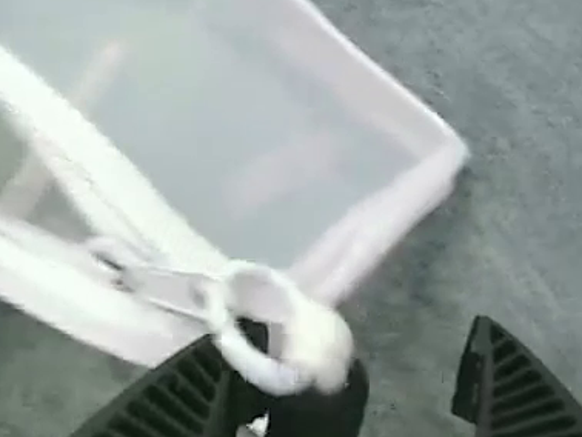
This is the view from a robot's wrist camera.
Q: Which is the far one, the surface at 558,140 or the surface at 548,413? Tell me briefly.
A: The surface at 558,140 is farther.
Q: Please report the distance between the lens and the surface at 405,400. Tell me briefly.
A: Roughly 25.3 cm.
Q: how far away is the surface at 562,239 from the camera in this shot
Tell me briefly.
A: Roughly 29.5 cm from the viewpoint.
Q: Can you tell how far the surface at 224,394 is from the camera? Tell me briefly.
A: The surface at 224,394 sits about 11.1 cm away.
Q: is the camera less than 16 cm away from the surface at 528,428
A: yes
